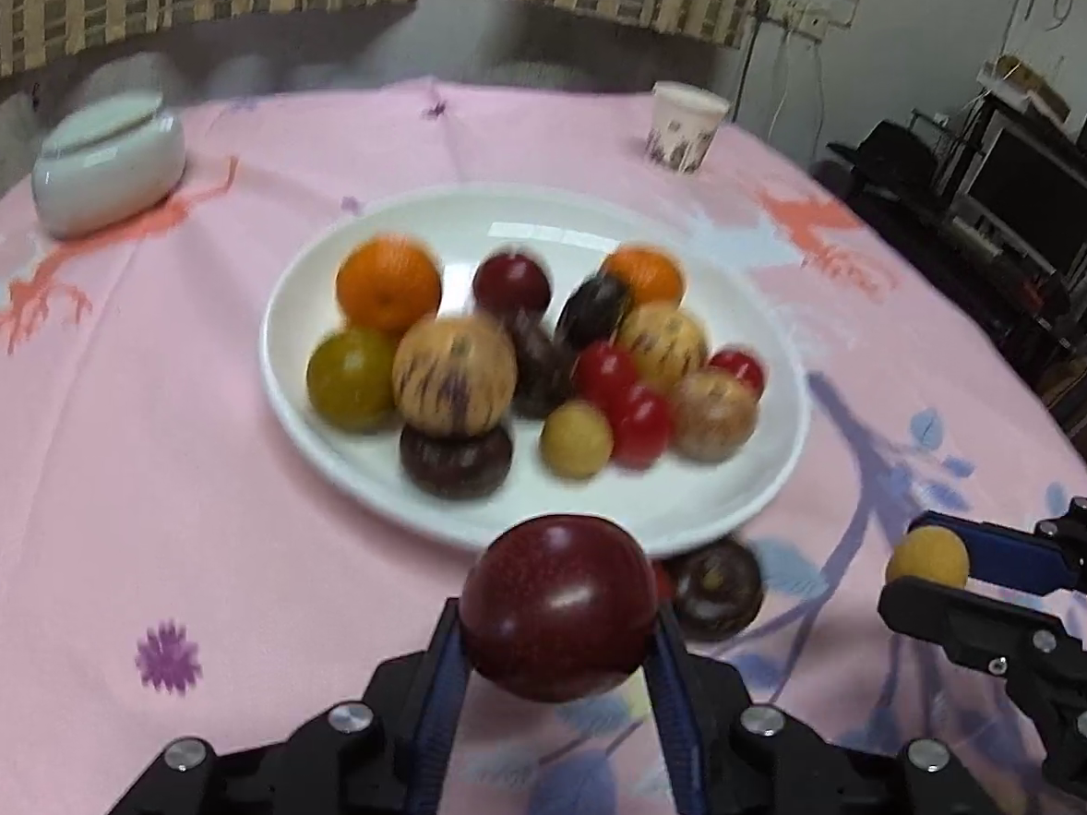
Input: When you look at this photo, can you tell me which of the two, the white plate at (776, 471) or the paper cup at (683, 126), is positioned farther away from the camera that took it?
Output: The paper cup is farther.
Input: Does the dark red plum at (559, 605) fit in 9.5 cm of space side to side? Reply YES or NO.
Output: YES.
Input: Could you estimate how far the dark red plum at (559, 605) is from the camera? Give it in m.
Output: Roughly 0.098 m from the viewpoint.
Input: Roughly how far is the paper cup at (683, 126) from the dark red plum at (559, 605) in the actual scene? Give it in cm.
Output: 48.6 cm or so.
